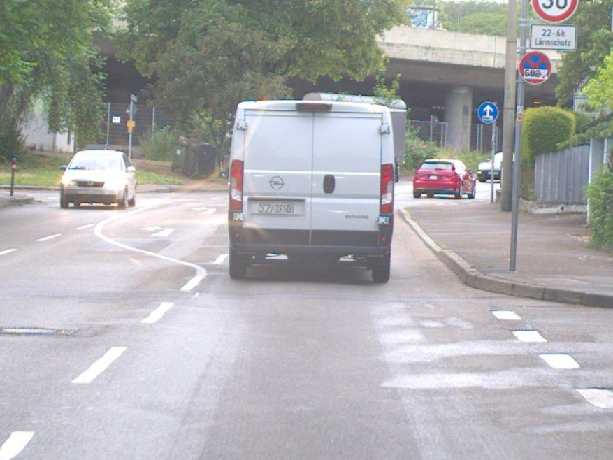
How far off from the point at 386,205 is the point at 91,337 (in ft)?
28.4

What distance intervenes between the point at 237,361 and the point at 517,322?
6.12 meters

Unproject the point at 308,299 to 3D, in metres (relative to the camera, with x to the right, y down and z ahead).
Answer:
(0.03, 0.78, 27.23)

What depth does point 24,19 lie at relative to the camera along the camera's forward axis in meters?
52.0

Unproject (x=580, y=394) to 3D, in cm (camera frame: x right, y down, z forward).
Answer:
(188, 112, 1643)

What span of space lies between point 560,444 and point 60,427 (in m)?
2.85

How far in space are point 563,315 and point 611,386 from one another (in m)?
8.29

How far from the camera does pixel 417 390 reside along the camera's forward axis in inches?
656

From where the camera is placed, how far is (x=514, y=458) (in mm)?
12785

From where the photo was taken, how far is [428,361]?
19112 millimetres

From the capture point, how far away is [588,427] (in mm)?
14243

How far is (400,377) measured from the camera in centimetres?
1751

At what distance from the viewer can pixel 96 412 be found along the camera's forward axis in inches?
586

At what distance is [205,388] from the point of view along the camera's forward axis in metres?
16.5

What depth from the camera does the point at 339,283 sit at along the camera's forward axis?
30134 mm

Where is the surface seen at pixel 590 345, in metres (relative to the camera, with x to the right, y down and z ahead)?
(2.57, 1.04, 21.63)

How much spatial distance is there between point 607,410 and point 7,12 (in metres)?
38.1
